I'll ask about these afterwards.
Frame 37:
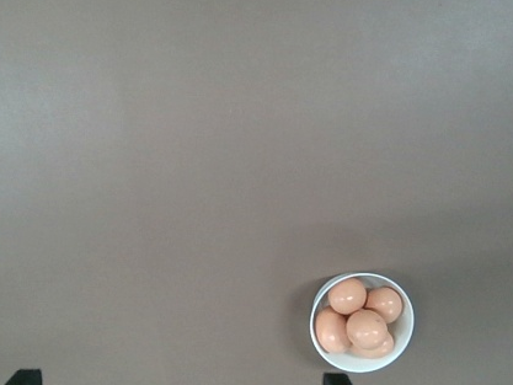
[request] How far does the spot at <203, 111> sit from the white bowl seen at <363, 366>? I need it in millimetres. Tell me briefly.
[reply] Close to 347 millimetres.
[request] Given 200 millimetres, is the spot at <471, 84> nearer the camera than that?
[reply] No
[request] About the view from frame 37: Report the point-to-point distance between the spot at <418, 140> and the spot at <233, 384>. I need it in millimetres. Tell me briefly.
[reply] Estimated: 371 millimetres.
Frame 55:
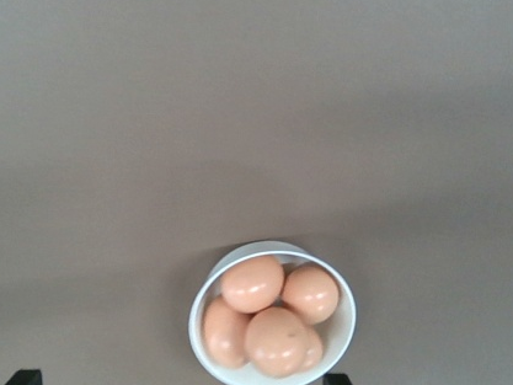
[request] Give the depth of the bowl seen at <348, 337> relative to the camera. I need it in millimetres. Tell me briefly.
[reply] About 355 millimetres from the camera.
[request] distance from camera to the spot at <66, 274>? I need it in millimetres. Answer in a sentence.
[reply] It's 355 millimetres away.
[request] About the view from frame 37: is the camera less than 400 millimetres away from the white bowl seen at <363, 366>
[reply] No
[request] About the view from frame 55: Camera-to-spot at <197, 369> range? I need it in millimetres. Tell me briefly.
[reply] Somewhere near 396 millimetres.
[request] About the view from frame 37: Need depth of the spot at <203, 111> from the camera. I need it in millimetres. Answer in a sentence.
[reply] Its depth is about 549 millimetres.
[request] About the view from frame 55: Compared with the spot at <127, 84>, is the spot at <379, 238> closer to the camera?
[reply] No
